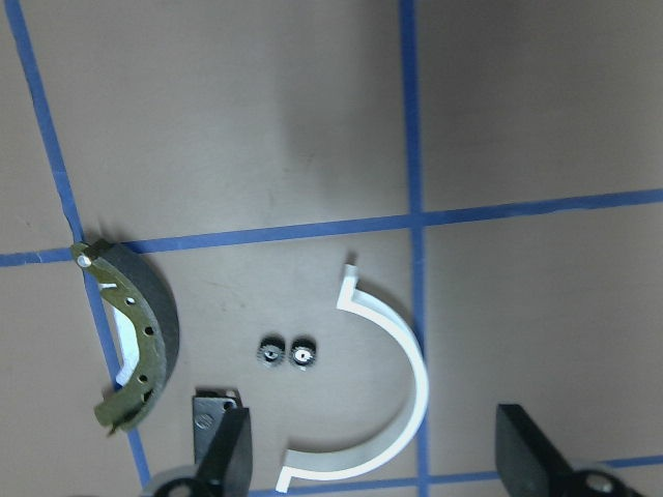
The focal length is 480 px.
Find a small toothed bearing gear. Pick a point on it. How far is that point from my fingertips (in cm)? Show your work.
Where the fingertips would meet: pixel (371, 422), depth: about 16.0 cm
Small toothed bearing gear: pixel (270, 354), depth: about 37.2 cm
Forward = object depth - fingertip depth = 37.2 - 16.0 = 21.2 cm
Right of the fingertips: about -6.1 cm
Down from the fingertips: about 2.3 cm
Distance = sqrt(forward^2 + right^2 + down^2) = sqrt(21.2^2 + (-6.1)^2 + 2.3^2) = 22.2 cm
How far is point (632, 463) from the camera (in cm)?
41.7
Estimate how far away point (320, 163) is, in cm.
32.7
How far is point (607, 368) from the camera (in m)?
0.384
